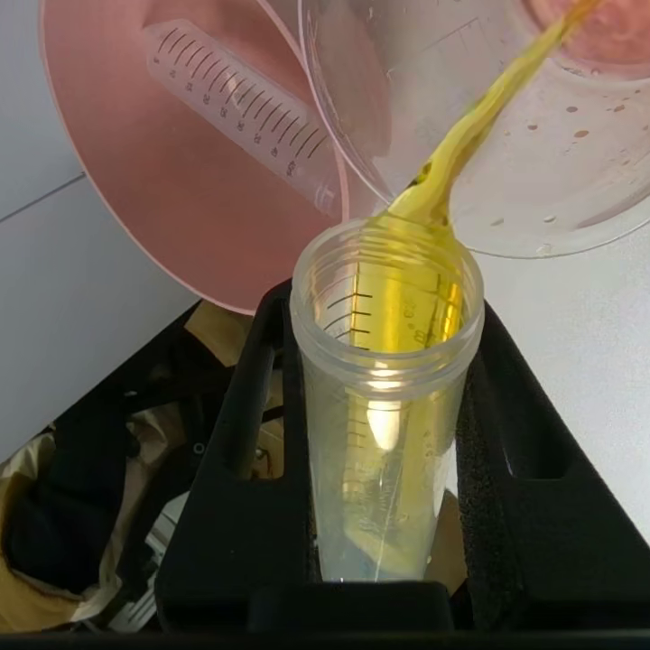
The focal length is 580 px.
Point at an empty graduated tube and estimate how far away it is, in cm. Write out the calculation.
Position in the image: (240, 100)
Endpoints: (226, 136), (271, 81)
Size in the image = √((271 − 226)² + (136 − 81)²) = 71 px
Real size ≈ 2.8 cm
Distance = focal length × real size / size in the image = 580 × 2.8 / 71 = 22.9 cm
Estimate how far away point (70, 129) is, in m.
0.252
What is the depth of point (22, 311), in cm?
48.6
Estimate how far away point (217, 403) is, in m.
1.208
